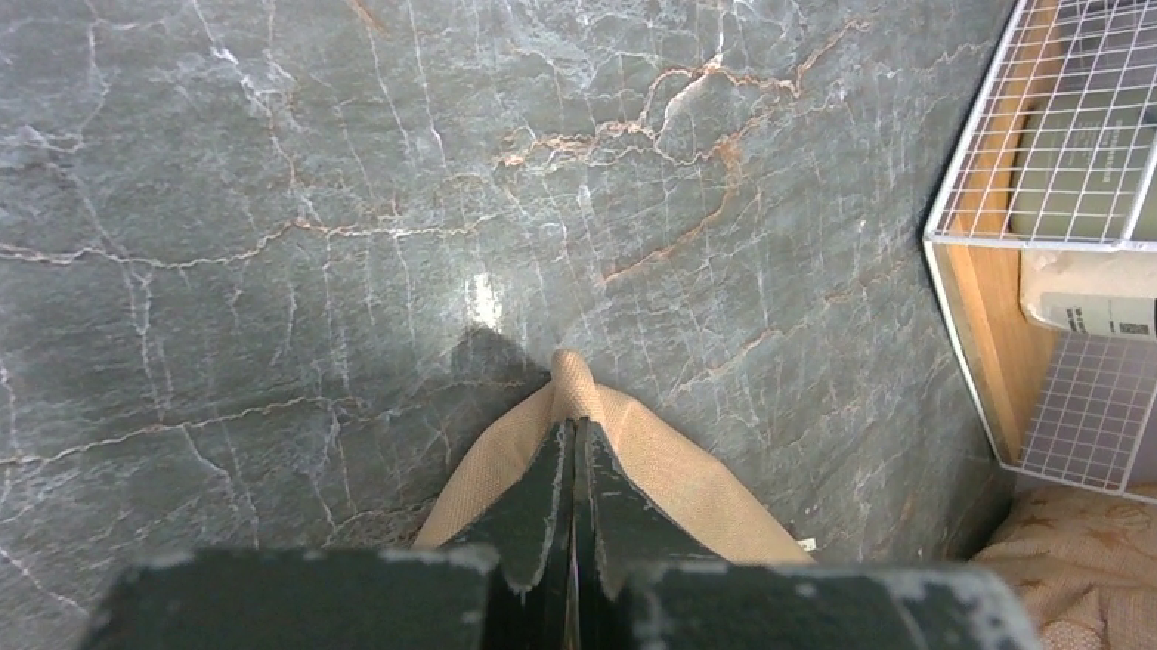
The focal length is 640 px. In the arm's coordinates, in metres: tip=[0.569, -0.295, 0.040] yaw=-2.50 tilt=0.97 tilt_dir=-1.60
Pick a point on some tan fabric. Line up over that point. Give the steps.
Tan fabric: at (680, 476)
Going straight down, the gripper lands at: (515, 416)
Error right in the image ≈ 0.055 m
Error up in the image ≈ -0.027 m
Image right, in the arm's axes = (cos(yaw), sin(yaw)) = (cos(-2.50), sin(-2.50)) = (-0.801, -0.598)
Image up, in the arm's axes = (-sin(yaw), cos(yaw)) = (0.598, -0.801)
Move = error right × image right + error up × image up = 0.055 × (-0.801, -0.598) + (-0.027) × (0.598, -0.801) = (-0.060, -0.011) m
Target = tip + move = (0.569, -0.295) + (-0.060, -0.011) = (0.509, -0.306) m
Length of the move = √((-0.060)² + (-0.011)²) = 0.061 m
Already lined up (within 0.02 m)? 0.061 ≥ 0.02, so no
